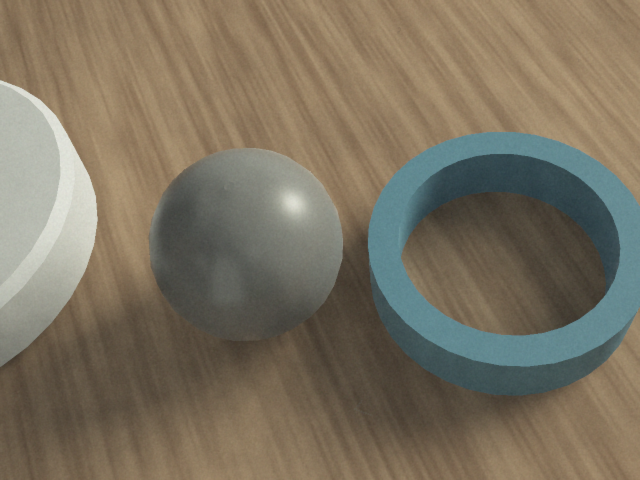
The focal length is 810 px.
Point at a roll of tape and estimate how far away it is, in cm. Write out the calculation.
Pixel: (533, 178)
Endpoints: (504, 132), (504, 394)
Size in the image = 394 − 132 = 262 px
Physical size ≈ 10.0 cm
Distance from the camera = focal length × physical size / size in the image = 810 × 10.0 / 262 = 30.9 cm
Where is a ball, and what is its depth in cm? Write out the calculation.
Pixel: (245, 244)
Endpoints: (149, 244), (342, 244)
Size in the image = 342 − 149 = 193 px
Physical size ≈ 6.3 cm
Distance from the camera = focal length × physical size / size in the image = 810 × 6.3 / 193 = 26.4 cm
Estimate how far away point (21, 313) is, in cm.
28.7
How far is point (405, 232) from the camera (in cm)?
30.7
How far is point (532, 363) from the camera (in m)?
0.26
